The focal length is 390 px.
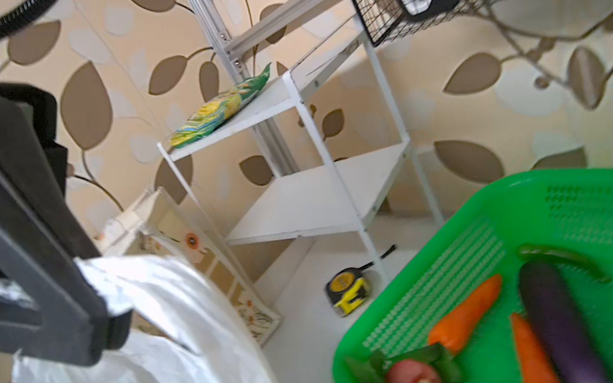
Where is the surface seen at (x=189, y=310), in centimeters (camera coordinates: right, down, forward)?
(-2.6, 2.5, 8.0)

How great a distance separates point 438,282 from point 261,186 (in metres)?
0.537

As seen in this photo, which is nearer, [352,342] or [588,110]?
[352,342]

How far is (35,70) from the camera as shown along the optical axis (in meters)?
0.645

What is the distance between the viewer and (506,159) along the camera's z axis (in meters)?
0.646

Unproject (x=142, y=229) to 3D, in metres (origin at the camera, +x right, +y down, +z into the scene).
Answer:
(-0.229, 0.050, 0.508)

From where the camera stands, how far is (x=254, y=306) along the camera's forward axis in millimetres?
671

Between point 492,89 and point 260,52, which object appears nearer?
point 492,89

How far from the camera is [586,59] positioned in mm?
520

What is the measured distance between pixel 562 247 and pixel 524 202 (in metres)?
0.068

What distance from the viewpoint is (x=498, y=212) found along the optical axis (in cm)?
55.5

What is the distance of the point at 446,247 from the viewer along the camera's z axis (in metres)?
0.515

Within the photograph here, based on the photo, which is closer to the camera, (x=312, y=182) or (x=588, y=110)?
(x=588, y=110)

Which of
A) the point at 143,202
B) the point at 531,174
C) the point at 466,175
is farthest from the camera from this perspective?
the point at 466,175

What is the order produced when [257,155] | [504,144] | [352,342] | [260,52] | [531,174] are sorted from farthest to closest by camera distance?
1. [257,155]
2. [260,52]
3. [504,144]
4. [531,174]
5. [352,342]

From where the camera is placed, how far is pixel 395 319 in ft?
1.538

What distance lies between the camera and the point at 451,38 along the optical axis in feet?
1.965

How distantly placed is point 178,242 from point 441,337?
38.3 centimetres

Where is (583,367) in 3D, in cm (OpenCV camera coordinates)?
(24.4, 15.0, 37.3)

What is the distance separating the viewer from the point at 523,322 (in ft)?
1.486

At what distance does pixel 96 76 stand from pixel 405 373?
709 millimetres

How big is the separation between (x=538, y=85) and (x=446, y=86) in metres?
0.118
